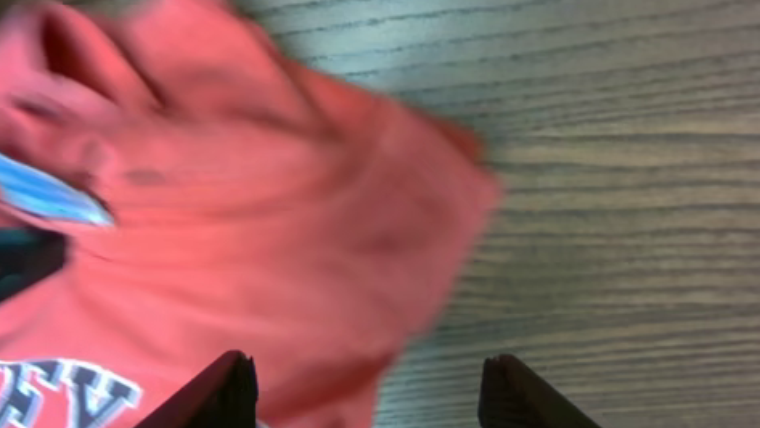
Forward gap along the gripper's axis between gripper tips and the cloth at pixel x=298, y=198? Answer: 10.6 cm
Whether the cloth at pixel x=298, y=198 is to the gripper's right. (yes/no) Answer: no
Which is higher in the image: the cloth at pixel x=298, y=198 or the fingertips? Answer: the cloth at pixel x=298, y=198
